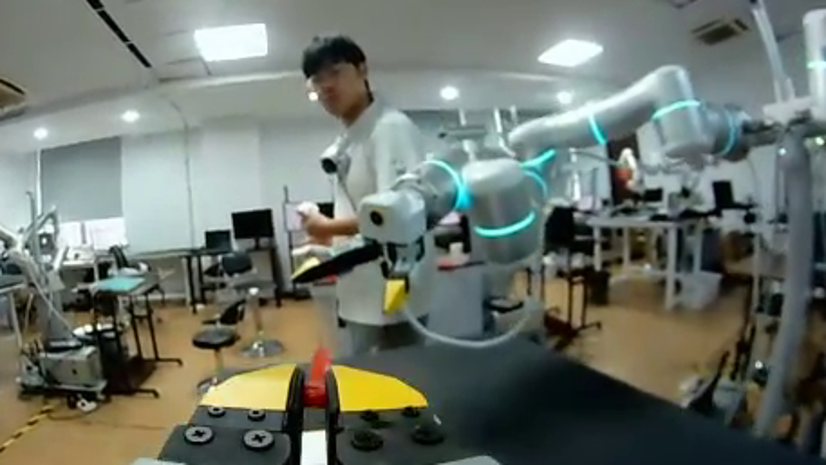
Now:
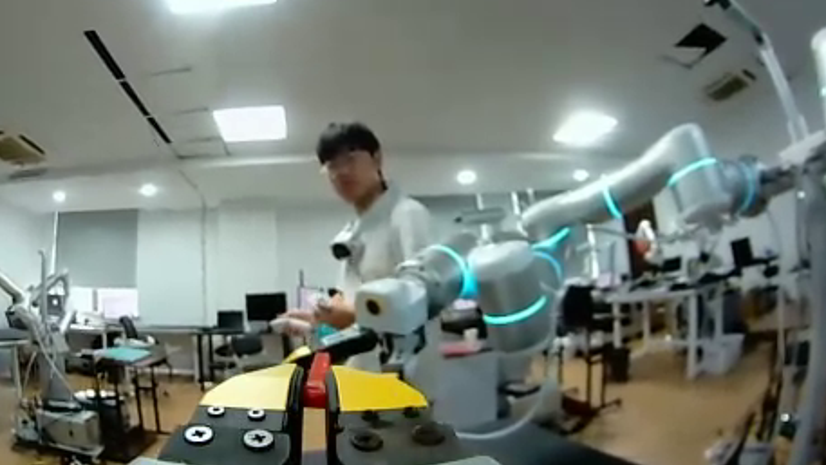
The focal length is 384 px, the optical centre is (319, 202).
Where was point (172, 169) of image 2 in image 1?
[153, 92]
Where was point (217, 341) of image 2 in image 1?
[207, 262]
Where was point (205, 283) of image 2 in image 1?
[191, 204]
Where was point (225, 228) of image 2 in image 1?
[207, 148]
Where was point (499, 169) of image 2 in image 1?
[482, 86]
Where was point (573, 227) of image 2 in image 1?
[559, 149]
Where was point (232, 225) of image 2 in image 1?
[214, 144]
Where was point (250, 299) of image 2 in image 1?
[236, 217]
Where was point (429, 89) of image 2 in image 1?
[413, 6]
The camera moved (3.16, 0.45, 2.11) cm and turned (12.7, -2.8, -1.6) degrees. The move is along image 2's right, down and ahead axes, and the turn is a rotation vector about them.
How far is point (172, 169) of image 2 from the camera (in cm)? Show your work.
Same point in image 1: (153, 92)
Lens distortion: too large to triangulate
Estimated depth ~ 390.6 cm
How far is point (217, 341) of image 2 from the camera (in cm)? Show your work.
Same point in image 1: (207, 262)
Lens distortion: too large to triangulate
Estimated depth ~ 472.1 cm
